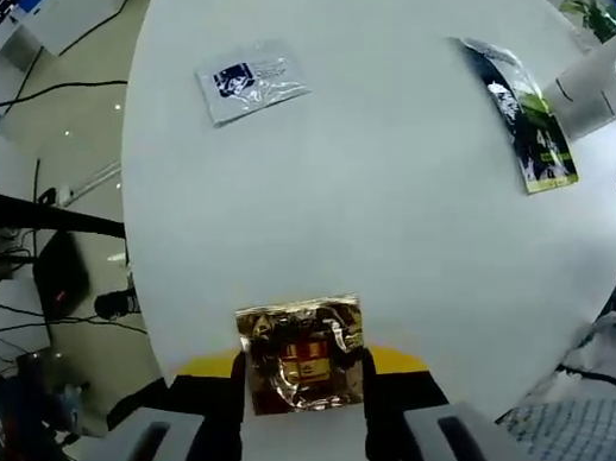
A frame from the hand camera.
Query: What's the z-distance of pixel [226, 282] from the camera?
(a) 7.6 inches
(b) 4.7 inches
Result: (b) 4.7 inches
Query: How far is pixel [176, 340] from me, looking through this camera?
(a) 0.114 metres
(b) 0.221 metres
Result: (a) 0.114 metres
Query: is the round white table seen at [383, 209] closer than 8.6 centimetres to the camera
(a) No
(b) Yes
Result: (a) No
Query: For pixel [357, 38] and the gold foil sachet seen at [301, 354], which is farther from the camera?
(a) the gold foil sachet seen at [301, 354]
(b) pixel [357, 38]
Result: (b) pixel [357, 38]
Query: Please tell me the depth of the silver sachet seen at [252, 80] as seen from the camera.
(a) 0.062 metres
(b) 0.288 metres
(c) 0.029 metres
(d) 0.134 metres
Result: (d) 0.134 metres
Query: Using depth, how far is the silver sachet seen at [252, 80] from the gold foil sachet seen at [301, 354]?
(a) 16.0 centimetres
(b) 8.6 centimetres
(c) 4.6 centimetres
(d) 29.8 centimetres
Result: (a) 16.0 centimetres
